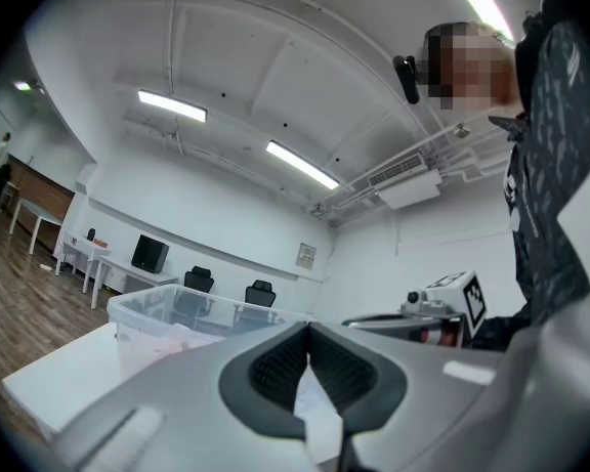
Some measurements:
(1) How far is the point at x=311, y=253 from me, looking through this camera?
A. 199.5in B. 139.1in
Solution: B
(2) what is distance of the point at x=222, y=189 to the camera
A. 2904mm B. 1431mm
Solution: A
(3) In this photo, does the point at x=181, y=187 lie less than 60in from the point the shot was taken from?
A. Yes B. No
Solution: B
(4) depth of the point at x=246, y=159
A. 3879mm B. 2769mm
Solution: B
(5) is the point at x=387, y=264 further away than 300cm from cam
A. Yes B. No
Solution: B
